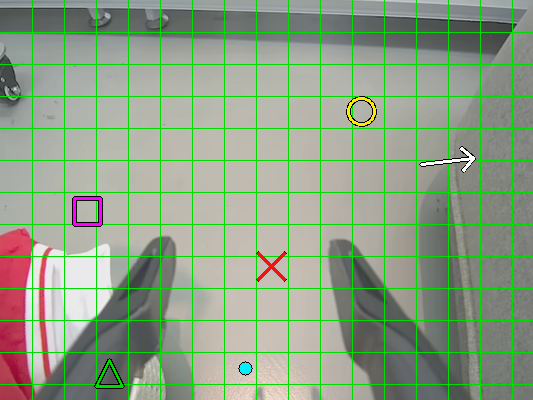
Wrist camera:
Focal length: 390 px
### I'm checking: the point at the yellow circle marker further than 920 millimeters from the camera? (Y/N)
N.

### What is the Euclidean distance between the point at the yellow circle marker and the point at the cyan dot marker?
355 millimeters.

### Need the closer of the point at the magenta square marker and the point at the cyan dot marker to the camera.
The point at the cyan dot marker.

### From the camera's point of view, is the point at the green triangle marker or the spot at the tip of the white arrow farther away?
The spot at the tip of the white arrow.

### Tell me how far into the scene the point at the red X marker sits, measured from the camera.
417 millimeters.

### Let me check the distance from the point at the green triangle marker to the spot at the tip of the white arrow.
296 millimeters.

